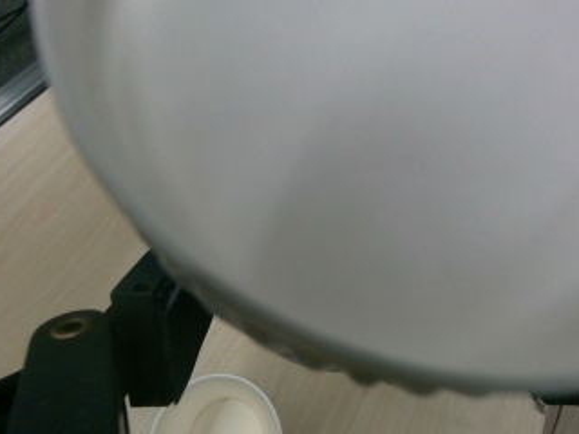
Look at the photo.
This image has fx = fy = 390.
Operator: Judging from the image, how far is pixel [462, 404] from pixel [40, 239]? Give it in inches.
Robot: 16.1
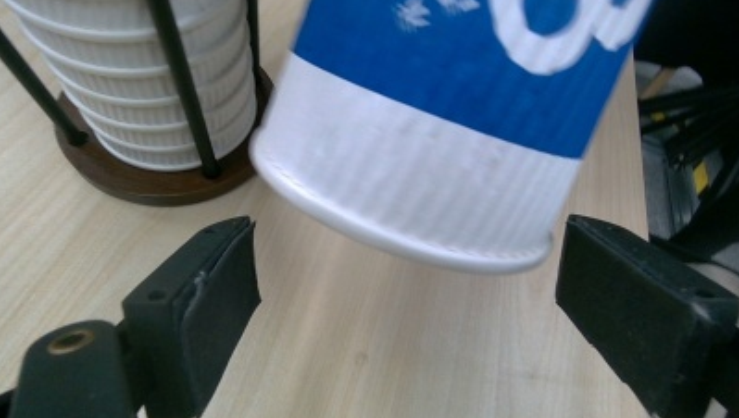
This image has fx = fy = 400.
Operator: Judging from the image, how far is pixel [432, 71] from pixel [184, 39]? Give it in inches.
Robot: 4.2
